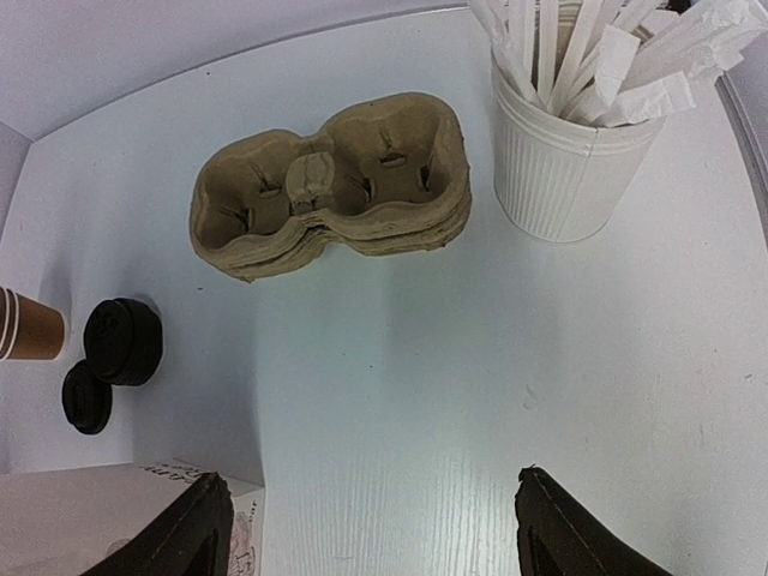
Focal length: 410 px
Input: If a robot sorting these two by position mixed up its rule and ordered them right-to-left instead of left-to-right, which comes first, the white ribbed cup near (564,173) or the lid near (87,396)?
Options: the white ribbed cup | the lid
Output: the white ribbed cup
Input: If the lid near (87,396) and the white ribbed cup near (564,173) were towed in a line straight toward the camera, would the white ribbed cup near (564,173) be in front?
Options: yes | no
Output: yes
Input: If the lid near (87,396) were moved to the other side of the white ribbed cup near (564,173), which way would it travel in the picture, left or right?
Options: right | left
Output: right
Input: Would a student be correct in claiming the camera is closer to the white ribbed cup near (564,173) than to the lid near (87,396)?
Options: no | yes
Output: yes
